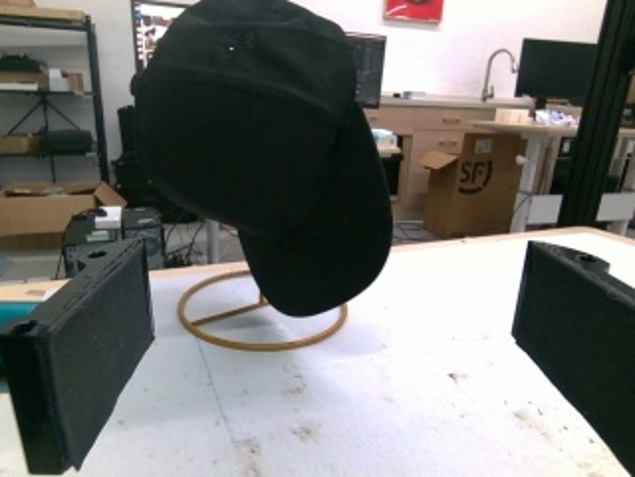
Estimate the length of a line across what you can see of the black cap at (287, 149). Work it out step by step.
Real size ≈ 15.8 cm
Endpoints: (152, 184), (370, 129)
Apparent size = √((370 - 152)² + (184 - 129)²) = 225 px
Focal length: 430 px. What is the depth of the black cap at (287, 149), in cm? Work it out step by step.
Depth = focal length × real size / apparent size = 430 × 15.8 / 225 = 30.2 cm
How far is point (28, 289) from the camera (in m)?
0.452
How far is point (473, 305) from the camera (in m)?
0.435
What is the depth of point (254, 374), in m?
0.314
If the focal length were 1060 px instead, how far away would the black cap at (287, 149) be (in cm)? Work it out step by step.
Depth = focal length × real size / apparent size = 1060 × 15.8 / 225 = 74.4 cm
